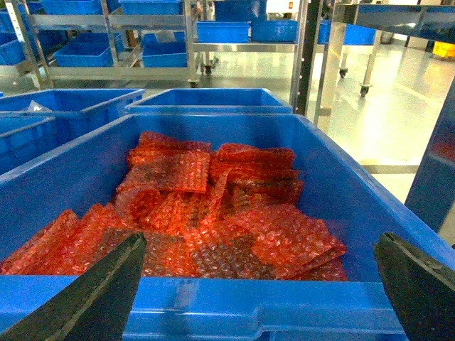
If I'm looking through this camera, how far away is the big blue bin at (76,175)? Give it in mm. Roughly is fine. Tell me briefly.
Maybe 364 mm.
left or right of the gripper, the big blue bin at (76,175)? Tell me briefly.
I'd say left.
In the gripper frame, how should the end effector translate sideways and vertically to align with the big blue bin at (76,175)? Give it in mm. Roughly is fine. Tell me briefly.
You'd move 212 mm to the left and 113 mm down.
